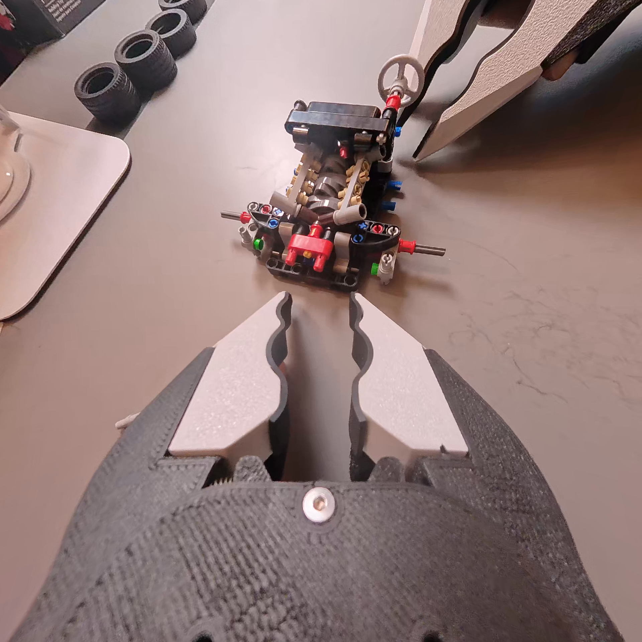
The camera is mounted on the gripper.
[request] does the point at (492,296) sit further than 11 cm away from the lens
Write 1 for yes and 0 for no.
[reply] 1
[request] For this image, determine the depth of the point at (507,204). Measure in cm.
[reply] 15.9 cm
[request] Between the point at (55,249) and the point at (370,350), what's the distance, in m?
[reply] 0.245 m
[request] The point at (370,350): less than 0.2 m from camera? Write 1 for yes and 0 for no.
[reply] 1
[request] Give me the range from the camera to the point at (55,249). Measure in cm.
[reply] 19.8 cm
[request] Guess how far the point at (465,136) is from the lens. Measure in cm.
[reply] 17.7 cm
